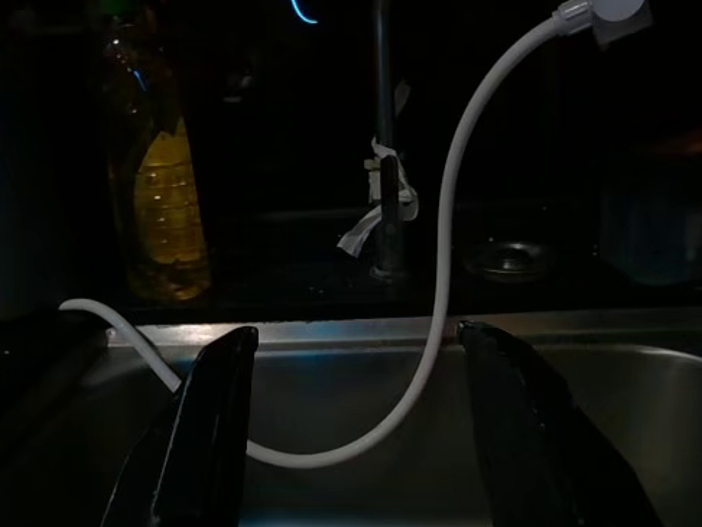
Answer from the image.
Query: Check if pixel 347,259 is closer to camera than pixel 91,464. Yes or no?
Result: no
Query: What's the camera depth reading for pixel 153,249? [centimeters] Use a full sentence.
Result: The distance from the camera to pixel 153,249 is 52.8 centimeters.
Query: Estimate, in the real 3D scene, the distance from pixel 436,406 to pixel 10,241. [centimeters] Use a full sentence.
Result: The Euclidean distance from pixel 436,406 to pixel 10,241 measures 38.2 centimeters.
Query: Could you estimate how far pixel 249,57 is from the camera? [centimeters] Use a full sentence.
Result: From where the picture was taken, pixel 249,57 is about 51.9 centimeters away.
Query: Compute the depth of pixel 340,334 in camera coordinates. [centimeters] Use a full sentence.
Result: Relative to the camera, pixel 340,334 sits at a depth of 49.3 centimeters.
Query: what is distance of pixel 10,241 to the camera
[centimeters] Use a full sentence.
Result: Judging by eye, pixel 10,241 is 47.0 centimeters from the camera.
Query: How far is pixel 153,249 to pixel 91,464? [centimeters] Use a full sentence.
Result: Pixel 153,249 and pixel 91,464 sit about 19.1 centimeters from each other.
